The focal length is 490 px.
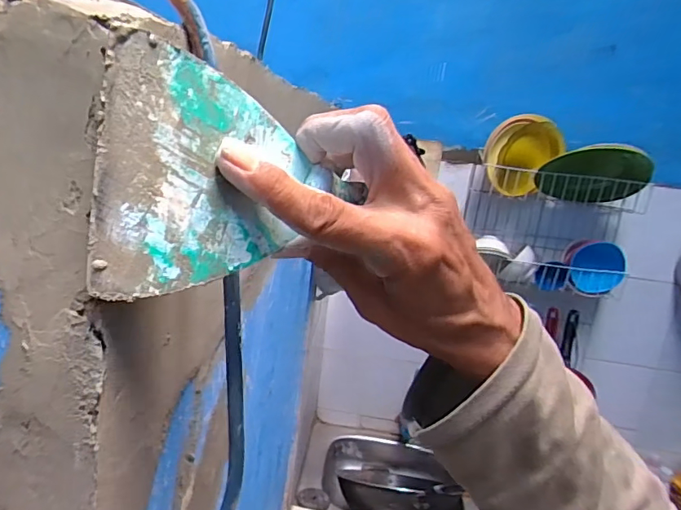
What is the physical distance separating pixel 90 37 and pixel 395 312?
16.4 centimetres

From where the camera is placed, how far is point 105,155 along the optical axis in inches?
6.58

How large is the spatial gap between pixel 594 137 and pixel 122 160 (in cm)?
153.6

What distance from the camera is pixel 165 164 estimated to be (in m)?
0.18

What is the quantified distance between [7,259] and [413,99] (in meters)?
1.29

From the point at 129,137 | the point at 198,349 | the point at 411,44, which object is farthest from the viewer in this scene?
the point at 411,44

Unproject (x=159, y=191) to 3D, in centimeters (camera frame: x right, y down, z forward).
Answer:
(-6.9, -2.4, 18.3)

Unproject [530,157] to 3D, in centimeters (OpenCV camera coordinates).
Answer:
(49.0, -25.2, 130.5)

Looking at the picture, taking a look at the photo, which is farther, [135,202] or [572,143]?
[572,143]

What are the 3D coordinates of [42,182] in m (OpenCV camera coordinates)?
(-0.108, -0.027, 0.173)

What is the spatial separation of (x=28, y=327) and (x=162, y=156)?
0.264 feet

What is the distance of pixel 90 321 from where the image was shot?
0.577 feet

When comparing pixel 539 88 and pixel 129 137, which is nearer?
pixel 129 137

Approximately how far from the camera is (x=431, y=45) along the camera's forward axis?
1336 millimetres

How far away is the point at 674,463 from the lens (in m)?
1.46

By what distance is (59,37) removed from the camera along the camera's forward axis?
16.6 centimetres

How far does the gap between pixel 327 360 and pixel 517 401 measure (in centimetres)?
127.4

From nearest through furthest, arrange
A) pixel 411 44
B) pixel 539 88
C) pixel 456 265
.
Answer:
1. pixel 456 265
2. pixel 411 44
3. pixel 539 88

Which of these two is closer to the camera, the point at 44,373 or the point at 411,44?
the point at 44,373

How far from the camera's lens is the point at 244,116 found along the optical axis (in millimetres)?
206

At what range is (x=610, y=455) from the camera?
285 mm

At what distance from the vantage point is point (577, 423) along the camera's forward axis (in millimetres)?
265

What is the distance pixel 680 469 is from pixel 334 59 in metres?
1.51
